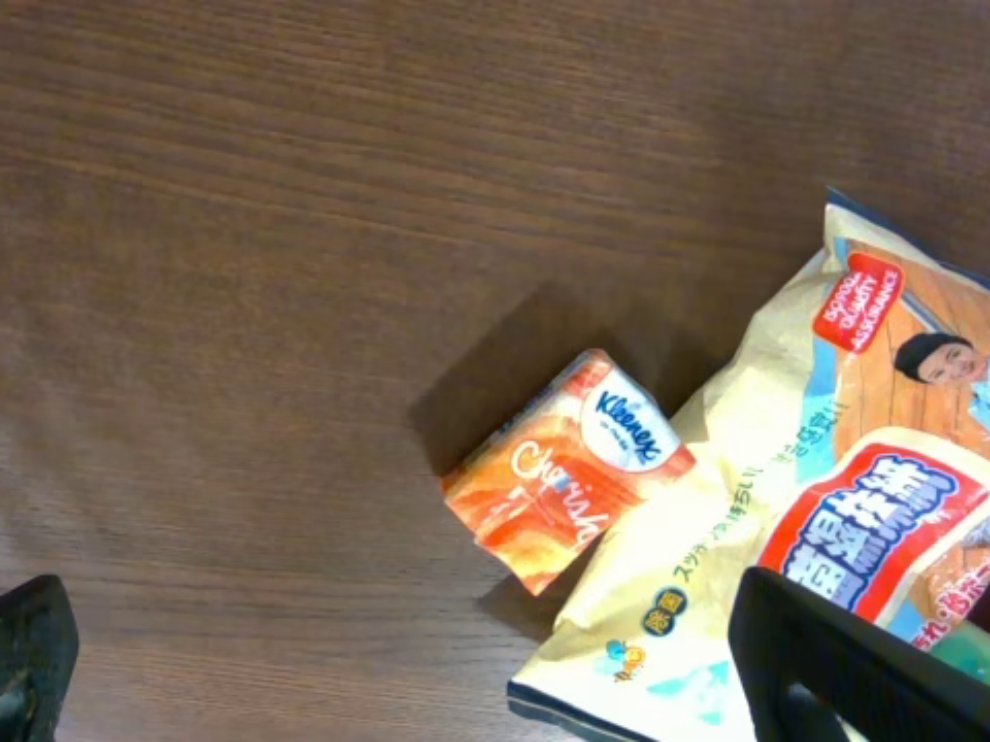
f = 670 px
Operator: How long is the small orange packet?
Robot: 7.6 cm.
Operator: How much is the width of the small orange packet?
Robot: 4.9 cm.
